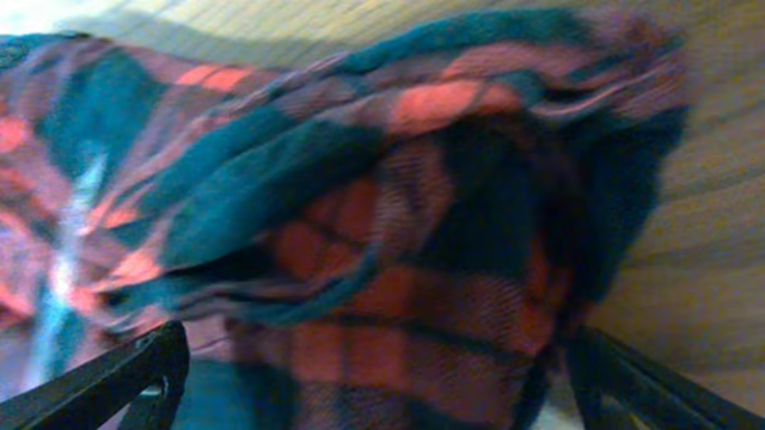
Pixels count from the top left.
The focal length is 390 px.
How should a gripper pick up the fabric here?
Pinch one of the raised folds and lift it gently.
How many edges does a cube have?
Twelve edges
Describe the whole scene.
A piece of checked fabric lies bunched up in loose folds and fills most of the view. Under it is a brown surface with a wood grain, visible at the top and right. The dark tips of a gripper reach in from the two bottom corners, and the image is rather blurry.
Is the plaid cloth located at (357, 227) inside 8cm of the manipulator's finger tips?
yes
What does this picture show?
It shows a crumpled red and dark teal plaid cloth on a wood-grained surface, with dark gripper fingers at the lower edge.
